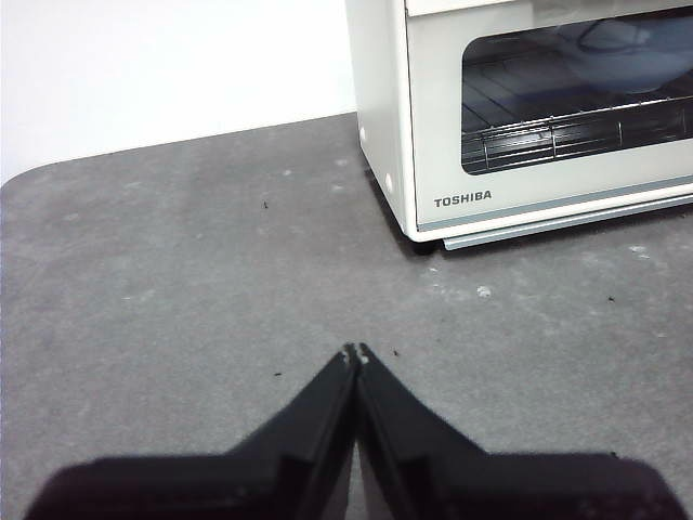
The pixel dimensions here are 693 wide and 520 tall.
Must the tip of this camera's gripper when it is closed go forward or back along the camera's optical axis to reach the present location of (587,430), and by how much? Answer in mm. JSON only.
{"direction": "forward", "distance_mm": 118}

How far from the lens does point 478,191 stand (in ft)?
1.138

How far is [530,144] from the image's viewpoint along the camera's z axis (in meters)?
0.335

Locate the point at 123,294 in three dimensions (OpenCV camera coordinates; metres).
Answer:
(-0.185, 0.027, 0.396)

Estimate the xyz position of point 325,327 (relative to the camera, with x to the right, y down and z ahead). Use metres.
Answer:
(-0.020, 0.045, 0.331)

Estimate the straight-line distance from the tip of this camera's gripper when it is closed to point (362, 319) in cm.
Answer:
21.1

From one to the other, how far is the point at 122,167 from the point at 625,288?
61.1 cm

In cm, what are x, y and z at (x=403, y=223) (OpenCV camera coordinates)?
(3.6, -2.8, 36.4)

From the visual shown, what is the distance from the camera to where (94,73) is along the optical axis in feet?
2.162

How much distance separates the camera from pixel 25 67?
640 mm

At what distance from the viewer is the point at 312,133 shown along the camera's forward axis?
27.08 inches

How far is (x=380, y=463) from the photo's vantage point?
0.086 meters

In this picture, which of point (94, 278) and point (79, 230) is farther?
point (79, 230)

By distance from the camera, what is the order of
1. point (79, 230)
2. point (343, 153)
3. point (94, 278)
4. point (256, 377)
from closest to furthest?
point (256, 377) → point (94, 278) → point (79, 230) → point (343, 153)

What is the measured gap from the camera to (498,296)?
33.6cm

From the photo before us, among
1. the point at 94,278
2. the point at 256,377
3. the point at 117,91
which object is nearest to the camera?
the point at 256,377

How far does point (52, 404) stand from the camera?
302 millimetres

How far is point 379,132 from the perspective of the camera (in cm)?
39.4

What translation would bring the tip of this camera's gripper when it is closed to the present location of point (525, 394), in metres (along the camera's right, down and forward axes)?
(0.091, 0.042, 0.140)

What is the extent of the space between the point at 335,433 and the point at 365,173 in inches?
18.68

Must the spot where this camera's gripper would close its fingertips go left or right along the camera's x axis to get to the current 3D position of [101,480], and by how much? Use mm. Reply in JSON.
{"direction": "left", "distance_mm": 29}

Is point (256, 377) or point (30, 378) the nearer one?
point (256, 377)

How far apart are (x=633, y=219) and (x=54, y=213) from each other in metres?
0.583

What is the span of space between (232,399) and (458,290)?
168 mm

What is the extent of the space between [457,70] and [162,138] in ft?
1.798

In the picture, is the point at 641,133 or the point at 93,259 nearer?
the point at 641,133

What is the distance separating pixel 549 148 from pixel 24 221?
0.543m
